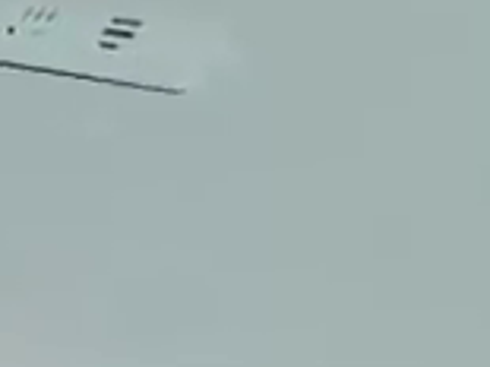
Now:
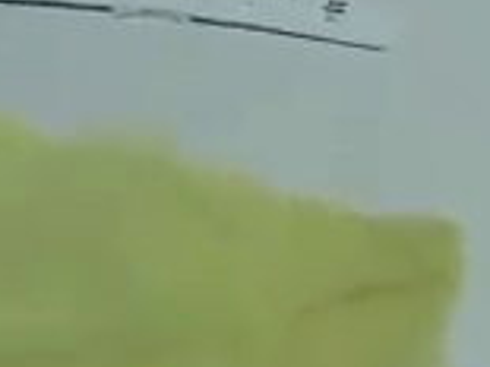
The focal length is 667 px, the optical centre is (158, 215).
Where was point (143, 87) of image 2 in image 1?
out of view
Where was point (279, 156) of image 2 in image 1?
out of view
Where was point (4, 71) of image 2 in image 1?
out of view
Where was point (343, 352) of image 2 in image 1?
out of view
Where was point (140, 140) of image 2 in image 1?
out of view
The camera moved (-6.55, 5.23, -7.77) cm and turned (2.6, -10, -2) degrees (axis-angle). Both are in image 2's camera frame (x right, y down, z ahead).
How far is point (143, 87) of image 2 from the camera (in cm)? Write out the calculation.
In image 1: out of view, so can't triangulate
Depth ≈ 33.1 cm
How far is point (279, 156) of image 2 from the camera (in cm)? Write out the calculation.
In image 1: out of view, so can't triangulate
Depth ≈ 27.8 cm
